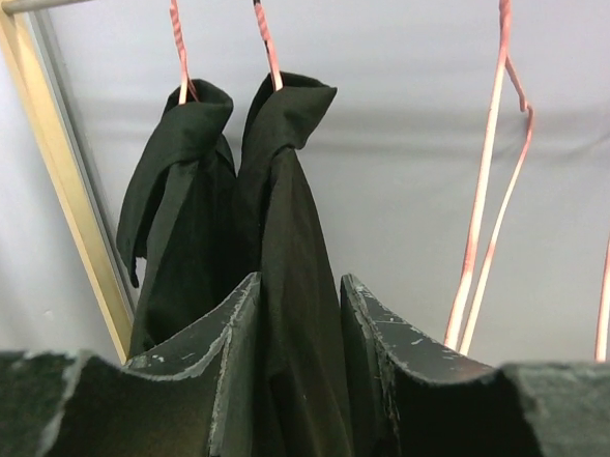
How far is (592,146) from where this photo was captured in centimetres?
40.5

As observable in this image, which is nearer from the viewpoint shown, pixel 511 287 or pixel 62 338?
pixel 511 287

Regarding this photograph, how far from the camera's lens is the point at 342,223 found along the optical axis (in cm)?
50.1

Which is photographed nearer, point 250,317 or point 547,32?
point 250,317

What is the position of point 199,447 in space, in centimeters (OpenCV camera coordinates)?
(-1.7, 3.5, 6.4)

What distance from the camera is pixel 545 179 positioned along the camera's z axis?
42.8cm

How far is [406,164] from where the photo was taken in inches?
17.98

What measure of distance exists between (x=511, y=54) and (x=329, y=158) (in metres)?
0.209

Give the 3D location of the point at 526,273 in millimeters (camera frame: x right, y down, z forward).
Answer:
(259, 52, 471)

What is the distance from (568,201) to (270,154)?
376mm

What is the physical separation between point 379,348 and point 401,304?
18.08 inches

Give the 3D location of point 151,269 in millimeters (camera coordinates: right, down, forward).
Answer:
(-69, 19, 181)

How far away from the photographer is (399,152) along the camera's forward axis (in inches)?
17.87

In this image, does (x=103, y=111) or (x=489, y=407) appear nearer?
(x=489, y=407)

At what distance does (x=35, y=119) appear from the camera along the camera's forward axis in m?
0.377

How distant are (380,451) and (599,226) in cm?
47.6

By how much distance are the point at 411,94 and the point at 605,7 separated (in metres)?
0.177

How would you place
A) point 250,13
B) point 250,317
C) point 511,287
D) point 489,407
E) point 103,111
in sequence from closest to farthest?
point 489,407 → point 250,317 → point 250,13 → point 511,287 → point 103,111

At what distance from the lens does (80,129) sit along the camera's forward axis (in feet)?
1.790

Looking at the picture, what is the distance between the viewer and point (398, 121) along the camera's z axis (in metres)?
0.442

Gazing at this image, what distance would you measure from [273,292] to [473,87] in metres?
0.362

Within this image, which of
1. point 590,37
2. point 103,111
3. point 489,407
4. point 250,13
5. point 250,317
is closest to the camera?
point 489,407

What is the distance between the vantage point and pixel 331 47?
0.430 meters
